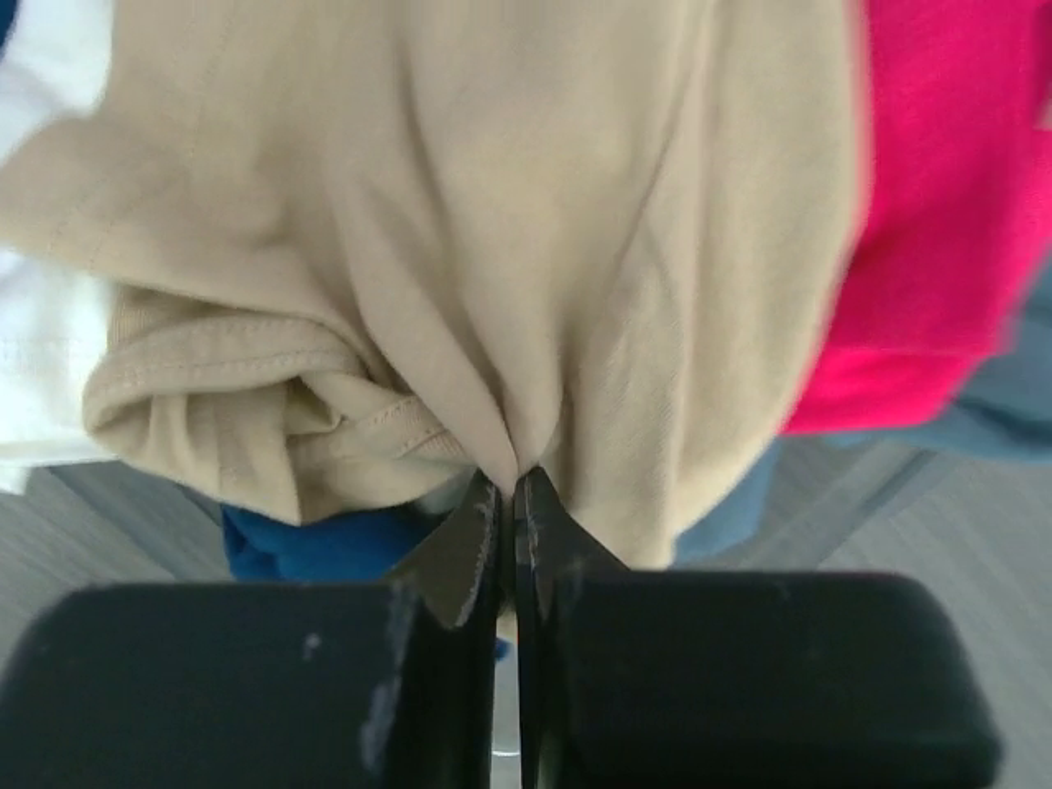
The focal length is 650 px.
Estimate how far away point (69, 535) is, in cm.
24.6
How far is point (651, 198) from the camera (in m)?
0.13
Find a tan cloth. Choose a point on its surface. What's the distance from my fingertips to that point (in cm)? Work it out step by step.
Where the fingertips would meet: at (513, 477), depth ≈ 14.9 cm
Tan cloth: at (429, 239), depth ≈ 13.5 cm
Forward = object depth − fingertip depth = 13.5 − 14.9 = -1.4 cm
Right of the fingertips ≈ -1.7 cm
Down from the fingertips ≈ -5.1 cm
Total distance = √(forward² + right² + down²) = √((-1.4)² + (-1.7)² + (-5.1)²) = 5.6 cm
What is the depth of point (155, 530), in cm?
25.4
